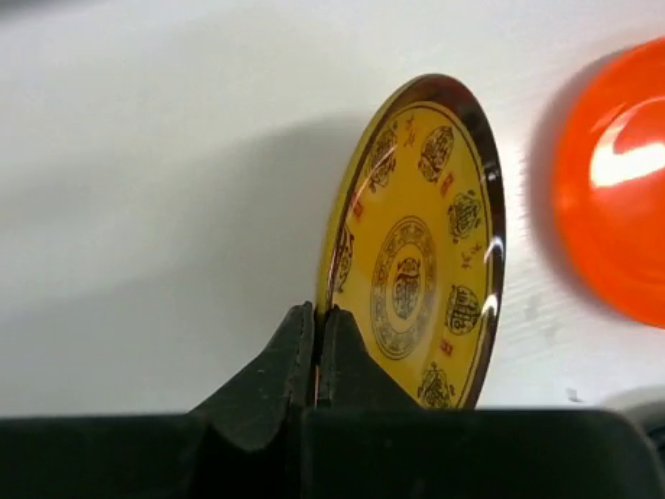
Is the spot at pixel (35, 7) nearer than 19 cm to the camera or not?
No
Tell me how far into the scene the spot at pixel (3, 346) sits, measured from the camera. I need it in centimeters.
29.3 cm from the camera.
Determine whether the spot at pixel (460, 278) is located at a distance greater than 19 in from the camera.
No
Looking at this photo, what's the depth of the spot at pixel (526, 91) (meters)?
Around 0.297 m.
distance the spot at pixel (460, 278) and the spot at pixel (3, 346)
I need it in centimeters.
Around 23.3 cm, point to point.
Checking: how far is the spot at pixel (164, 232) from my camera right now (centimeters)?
The depth is 29.4 cm.
